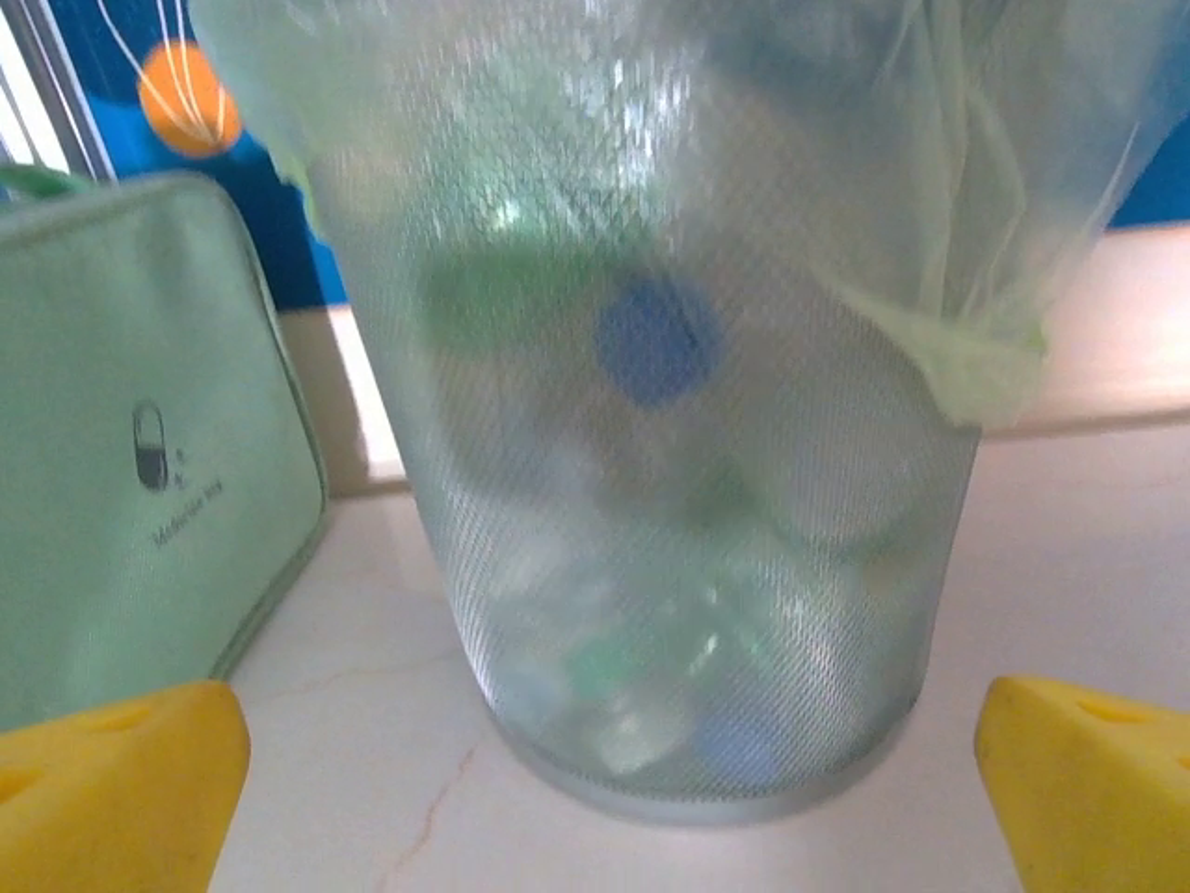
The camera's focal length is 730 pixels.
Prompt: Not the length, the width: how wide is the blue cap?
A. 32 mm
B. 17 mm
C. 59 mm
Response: A

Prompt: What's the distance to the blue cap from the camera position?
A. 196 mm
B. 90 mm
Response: A

